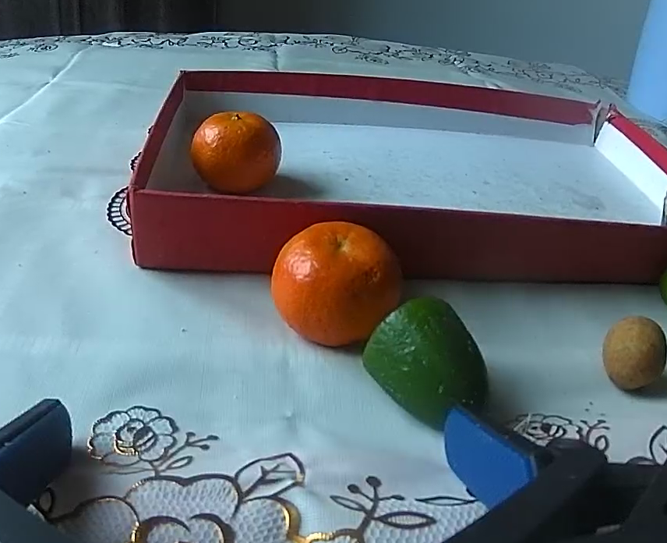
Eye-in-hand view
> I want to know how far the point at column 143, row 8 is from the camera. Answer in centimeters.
Roughly 113.8 centimeters
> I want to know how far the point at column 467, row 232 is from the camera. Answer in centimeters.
Roughly 22.2 centimeters
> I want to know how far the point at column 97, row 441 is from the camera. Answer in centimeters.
Roughly 14.6 centimeters
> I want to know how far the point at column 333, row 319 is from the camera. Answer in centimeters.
Roughly 18.4 centimeters
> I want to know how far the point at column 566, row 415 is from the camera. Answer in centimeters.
Roughly 17.7 centimeters
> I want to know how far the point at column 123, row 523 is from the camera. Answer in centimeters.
Roughly 12.6 centimeters
